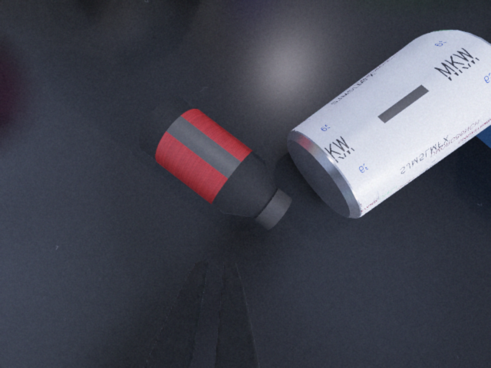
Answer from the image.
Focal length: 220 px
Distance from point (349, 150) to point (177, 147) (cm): 10.4
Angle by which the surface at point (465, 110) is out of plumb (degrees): 71
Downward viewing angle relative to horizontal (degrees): 88
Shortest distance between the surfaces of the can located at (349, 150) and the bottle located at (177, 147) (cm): 2.0
